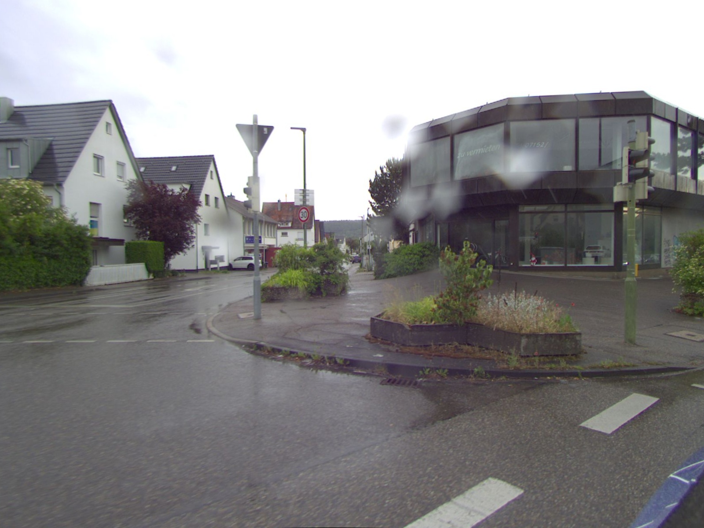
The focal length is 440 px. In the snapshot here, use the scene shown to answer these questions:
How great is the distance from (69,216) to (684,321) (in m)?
27.4

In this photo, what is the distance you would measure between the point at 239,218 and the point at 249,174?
45218 millimetres

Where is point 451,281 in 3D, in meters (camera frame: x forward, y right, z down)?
(6.98, 1.57, 0.27)

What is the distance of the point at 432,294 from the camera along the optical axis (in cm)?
797

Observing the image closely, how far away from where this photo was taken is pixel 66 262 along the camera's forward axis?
19571mm

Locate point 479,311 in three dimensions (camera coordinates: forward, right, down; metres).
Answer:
(6.70, 1.92, 0.69)

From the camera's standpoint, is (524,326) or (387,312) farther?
(387,312)

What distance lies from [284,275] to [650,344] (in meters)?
8.85

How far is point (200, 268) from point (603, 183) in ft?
111

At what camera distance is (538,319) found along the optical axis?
6.34m

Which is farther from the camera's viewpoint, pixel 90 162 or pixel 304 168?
pixel 90 162

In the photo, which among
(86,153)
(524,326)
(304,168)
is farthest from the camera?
(86,153)

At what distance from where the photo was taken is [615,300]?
39.8ft

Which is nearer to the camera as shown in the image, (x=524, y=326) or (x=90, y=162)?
(x=524, y=326)

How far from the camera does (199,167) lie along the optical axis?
42380 millimetres

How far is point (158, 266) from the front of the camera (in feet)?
91.0

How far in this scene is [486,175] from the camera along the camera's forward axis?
1926 centimetres

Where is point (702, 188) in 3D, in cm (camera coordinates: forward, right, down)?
(2086, 1615, -337)

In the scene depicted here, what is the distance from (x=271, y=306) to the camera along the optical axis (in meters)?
11.2

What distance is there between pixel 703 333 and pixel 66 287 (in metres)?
22.2

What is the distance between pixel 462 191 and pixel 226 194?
164 feet

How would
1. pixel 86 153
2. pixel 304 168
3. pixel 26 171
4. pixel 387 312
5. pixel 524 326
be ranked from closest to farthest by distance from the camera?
pixel 524 326, pixel 387 312, pixel 304 168, pixel 26 171, pixel 86 153

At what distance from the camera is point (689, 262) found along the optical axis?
11.0 metres
